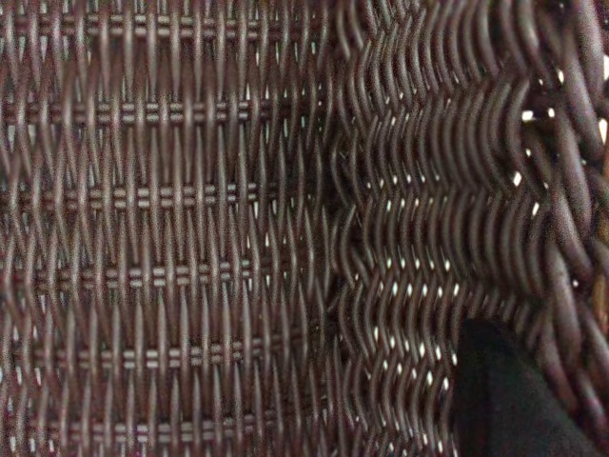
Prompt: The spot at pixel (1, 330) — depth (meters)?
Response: 0.211

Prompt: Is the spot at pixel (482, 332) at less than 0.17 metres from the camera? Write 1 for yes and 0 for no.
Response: 1

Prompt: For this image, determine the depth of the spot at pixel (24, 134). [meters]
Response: 0.208

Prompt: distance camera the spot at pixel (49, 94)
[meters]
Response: 0.208

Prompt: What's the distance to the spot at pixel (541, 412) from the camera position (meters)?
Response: 0.086

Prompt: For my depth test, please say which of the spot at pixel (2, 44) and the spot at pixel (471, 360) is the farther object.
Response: spot at pixel (2, 44)

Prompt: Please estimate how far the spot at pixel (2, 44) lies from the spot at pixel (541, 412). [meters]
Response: 0.205

